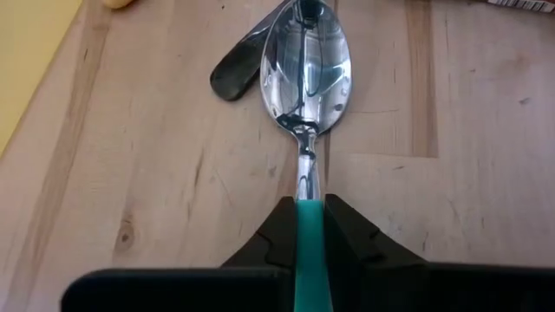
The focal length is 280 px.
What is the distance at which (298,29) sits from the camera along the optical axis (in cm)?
11.1

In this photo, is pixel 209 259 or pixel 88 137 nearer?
pixel 209 259

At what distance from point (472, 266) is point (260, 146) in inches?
3.61

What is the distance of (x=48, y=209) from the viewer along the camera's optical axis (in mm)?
124

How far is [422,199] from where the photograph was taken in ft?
0.348

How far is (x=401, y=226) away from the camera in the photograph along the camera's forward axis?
10.4 cm

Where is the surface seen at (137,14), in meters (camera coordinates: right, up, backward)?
(-0.075, 0.076, -0.147)

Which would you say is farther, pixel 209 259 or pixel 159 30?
pixel 159 30

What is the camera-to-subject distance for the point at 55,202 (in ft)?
0.408

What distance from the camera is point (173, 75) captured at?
5.28 inches

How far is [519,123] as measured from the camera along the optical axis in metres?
0.109

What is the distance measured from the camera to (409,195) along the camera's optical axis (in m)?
0.107

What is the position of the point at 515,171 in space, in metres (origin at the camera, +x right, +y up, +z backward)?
(0.089, -0.005, -0.104)

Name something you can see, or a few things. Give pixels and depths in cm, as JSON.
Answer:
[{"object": "teal-handled spoon", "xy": [308, 82], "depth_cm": 11.0}]

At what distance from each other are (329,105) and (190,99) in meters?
0.064

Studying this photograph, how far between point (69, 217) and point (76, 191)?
0.011 meters

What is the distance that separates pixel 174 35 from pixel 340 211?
118 millimetres

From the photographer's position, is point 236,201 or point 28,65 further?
point 28,65
